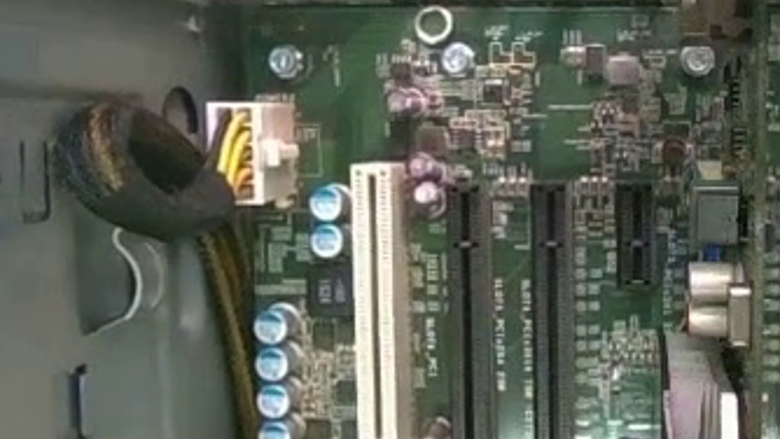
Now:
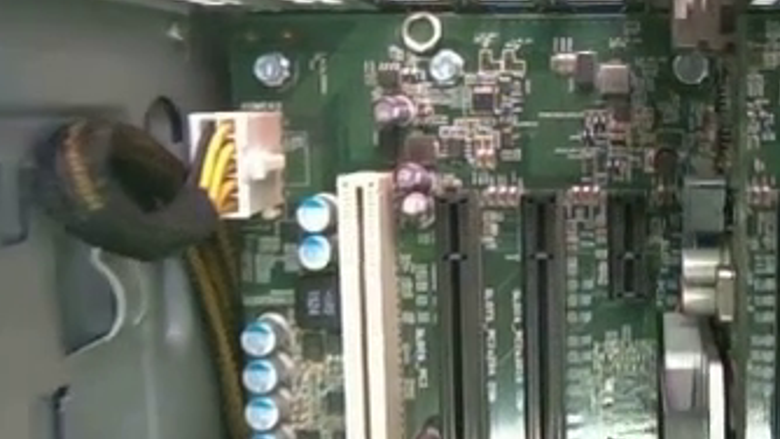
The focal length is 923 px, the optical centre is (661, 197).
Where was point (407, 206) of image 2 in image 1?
[418, 195]
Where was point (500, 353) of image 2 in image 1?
[509, 343]
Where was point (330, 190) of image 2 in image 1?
[342, 180]
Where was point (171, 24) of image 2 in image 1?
[189, 15]
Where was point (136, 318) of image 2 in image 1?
[153, 301]
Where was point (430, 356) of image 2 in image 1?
[440, 345]
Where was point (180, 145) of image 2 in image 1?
[196, 135]
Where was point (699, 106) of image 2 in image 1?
[705, 97]
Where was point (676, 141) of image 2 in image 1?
[682, 132]
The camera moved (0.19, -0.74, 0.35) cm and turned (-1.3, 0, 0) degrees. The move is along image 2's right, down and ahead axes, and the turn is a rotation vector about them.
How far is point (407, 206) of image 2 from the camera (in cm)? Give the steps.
Same point in image 1: (418, 195)
Lens distortion: small
Without the rotation = (418, 195) rotated by (1.3, 0, 0) degrees = (418, 174)
Shift in y = 174 - 206 = -32 px
Pixels from centre = 174 - 197 = -23 px
Depth = (focal length · move down - pixels from centre · move ahead) / shift = (923 · (-0.74) - (-23) · 0.35) / (-32) = (-683.02 - (-8.05)) / (-32) = -674.97 / (-32) = 21.1 cm
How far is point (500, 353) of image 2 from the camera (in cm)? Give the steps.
Same point in image 1: (509, 343)
Lens distortion: small
Without the rotation = (509, 343) rotated by (1.3, 0, 0) degrees = (510, 322)
Shift in y = 322 - 353 = -31 px
Pixels from centre = 322 - 197 = 125 px
Depth = (focal length · move down - pixels from centre · move ahead) / shift = (923 · (-0.74) - 125 · 0.35) / (-31) = (-683.02 - 43.75) / (-31) = -726.77 / (-31) = 23.4 cm
